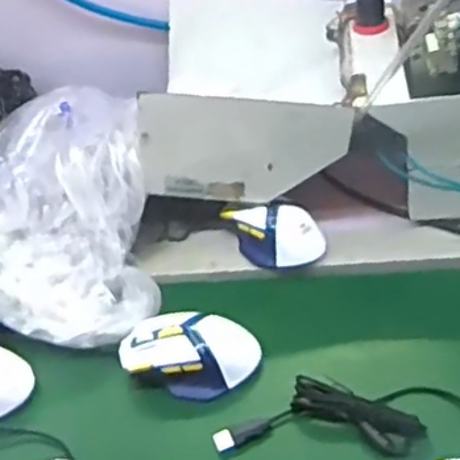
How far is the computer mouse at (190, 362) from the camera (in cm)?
65.7
